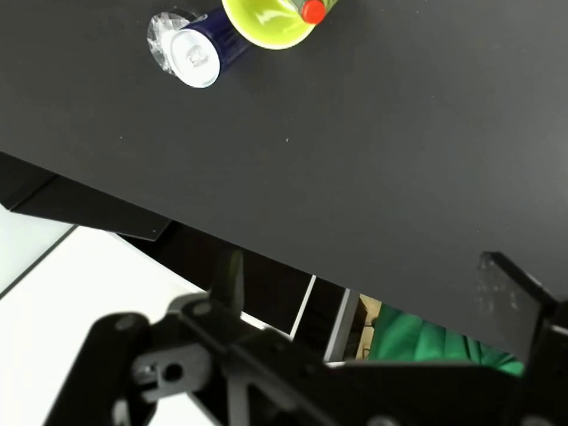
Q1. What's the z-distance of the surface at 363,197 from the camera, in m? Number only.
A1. 0.548

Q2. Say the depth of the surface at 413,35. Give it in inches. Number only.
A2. 16.2

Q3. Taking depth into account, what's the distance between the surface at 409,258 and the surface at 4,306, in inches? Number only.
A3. 45.2

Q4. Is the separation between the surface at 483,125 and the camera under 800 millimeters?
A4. yep

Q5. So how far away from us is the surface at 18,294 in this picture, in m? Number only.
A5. 1.227

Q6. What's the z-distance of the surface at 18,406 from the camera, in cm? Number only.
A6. 111.7

